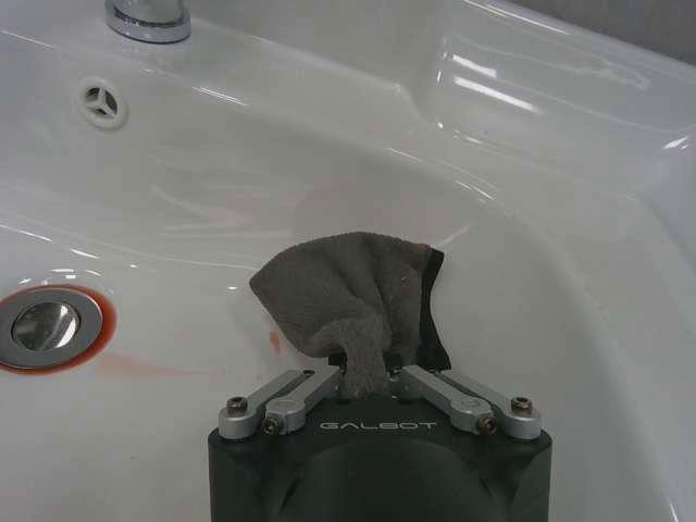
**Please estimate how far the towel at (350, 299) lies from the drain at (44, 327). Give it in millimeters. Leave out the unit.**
184

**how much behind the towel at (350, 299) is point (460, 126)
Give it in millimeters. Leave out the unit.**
89

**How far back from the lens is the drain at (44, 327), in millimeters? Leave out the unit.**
245

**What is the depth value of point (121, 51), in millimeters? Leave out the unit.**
234

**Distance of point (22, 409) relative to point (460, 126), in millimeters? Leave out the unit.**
313

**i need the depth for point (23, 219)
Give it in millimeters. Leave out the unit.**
267

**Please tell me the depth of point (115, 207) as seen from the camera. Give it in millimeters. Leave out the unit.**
271

